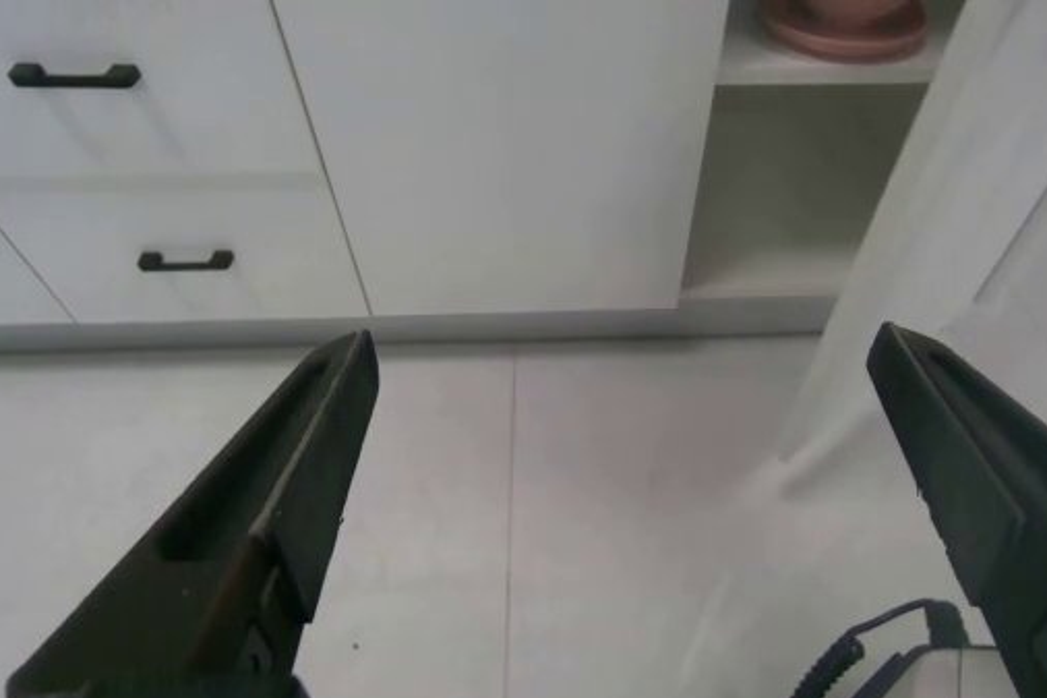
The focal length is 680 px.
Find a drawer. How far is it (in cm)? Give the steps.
Pixel: (85, 235)
Opposite edges: (22, 253), (345, 247)
Size in pixels = sqrt((345 - 22)**2 + (253 - 247)**2) = 323 px
Actual size ~ 36.1 cm
Depth = focal length * actual size / size in pixels = 680 * 36.1 / 323 = 76.0 cm
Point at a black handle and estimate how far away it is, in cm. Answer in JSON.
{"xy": [30, 75], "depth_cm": 58.3}
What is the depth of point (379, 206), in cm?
72.8
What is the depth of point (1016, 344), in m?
1.037
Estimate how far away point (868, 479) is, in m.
0.855
